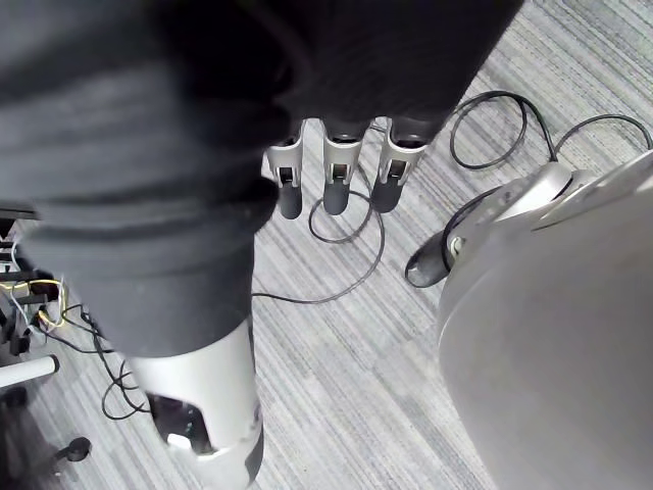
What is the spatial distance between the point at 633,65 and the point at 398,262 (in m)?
0.492

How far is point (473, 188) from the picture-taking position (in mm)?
572

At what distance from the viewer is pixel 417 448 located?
0.627 m

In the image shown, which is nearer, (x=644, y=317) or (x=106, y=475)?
(x=644, y=317)

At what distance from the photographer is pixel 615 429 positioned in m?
0.104

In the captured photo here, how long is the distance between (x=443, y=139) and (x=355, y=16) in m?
0.612

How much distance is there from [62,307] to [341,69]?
125.1 cm

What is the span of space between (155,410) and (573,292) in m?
0.151

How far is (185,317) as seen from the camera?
58 millimetres

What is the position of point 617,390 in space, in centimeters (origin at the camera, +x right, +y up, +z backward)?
(10.4, -4.5, -10.4)

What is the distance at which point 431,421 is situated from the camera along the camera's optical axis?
0.615 m

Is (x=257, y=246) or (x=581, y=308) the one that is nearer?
(x=581, y=308)

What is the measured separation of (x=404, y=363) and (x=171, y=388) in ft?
2.088

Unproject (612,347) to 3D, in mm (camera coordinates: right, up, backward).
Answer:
(104, -31, -107)

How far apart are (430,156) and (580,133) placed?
0.777 ft

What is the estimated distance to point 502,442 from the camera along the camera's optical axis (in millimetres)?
153

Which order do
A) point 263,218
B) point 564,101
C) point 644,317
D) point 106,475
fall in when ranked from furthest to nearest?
point 106,475
point 564,101
point 644,317
point 263,218

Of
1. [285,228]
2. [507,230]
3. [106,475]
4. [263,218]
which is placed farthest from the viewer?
[106,475]

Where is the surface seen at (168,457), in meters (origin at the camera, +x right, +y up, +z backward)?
(-0.415, -0.566, -0.885)

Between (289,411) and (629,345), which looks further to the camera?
(289,411)

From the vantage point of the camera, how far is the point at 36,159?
1.57 inches

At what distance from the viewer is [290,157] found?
13.9 centimetres

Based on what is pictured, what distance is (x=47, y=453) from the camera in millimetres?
1083
